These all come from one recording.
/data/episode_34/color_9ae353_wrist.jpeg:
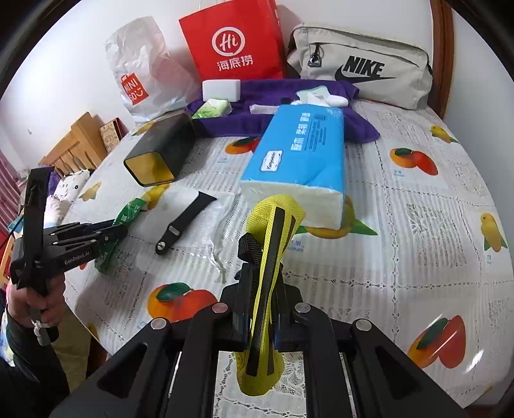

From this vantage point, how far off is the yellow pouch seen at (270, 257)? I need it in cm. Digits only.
9.2
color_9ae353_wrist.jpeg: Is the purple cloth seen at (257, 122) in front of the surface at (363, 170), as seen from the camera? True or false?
False
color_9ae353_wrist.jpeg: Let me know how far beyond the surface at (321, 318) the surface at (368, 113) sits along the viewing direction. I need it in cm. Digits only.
23.2
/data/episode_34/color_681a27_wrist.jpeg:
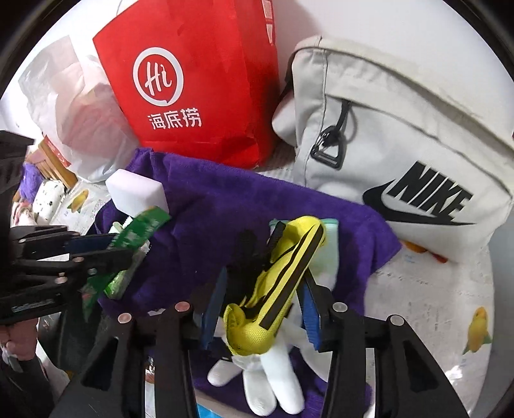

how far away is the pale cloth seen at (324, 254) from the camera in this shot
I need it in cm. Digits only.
17.5
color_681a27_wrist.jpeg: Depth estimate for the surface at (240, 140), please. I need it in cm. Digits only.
22.7
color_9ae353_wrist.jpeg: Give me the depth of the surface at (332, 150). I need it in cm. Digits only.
16.3
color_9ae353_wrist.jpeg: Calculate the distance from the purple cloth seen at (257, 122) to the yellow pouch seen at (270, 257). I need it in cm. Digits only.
25.3
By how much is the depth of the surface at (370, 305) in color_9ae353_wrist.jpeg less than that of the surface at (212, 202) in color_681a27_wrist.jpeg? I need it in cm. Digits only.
10.8
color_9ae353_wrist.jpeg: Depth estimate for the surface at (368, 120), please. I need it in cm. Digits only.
28.8
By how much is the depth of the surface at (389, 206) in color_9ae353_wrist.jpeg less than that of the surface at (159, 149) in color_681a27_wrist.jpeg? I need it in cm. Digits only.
9.5
